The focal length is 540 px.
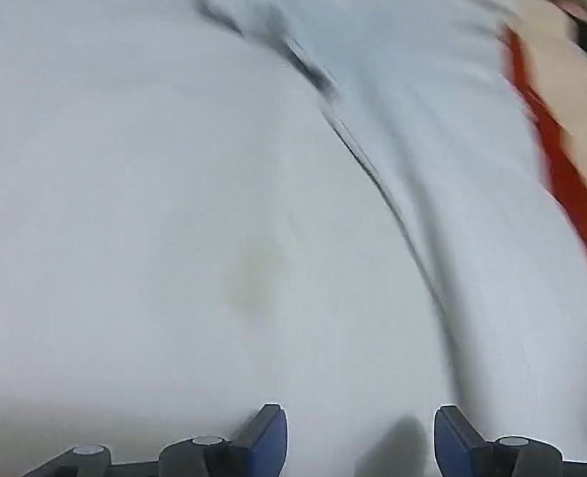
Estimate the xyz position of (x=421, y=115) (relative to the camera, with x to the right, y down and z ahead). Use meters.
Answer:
(0.067, -0.067, 0.279)

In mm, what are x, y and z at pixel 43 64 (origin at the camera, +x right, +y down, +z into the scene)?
(-124, -86, 238)

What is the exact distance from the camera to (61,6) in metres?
0.27

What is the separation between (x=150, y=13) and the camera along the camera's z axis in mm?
279

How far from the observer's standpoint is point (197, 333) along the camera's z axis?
17.8 cm

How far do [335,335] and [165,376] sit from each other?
6.2 centimetres

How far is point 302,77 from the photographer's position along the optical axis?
0.27 metres

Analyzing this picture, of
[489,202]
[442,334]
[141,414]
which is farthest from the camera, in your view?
[489,202]

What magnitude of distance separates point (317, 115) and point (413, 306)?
104 mm

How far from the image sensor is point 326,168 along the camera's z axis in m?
0.24

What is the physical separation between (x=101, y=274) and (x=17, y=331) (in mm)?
36

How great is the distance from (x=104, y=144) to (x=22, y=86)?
0.06 metres

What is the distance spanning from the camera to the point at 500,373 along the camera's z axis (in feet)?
0.66

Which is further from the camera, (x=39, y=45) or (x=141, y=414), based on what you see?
(x=39, y=45)

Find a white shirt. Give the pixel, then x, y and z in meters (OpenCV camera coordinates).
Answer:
[140, 189], at (-0.060, -0.020, 0.207)

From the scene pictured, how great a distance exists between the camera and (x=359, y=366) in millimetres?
187

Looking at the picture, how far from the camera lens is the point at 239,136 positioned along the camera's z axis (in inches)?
9.20

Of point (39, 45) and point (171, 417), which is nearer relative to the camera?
point (171, 417)
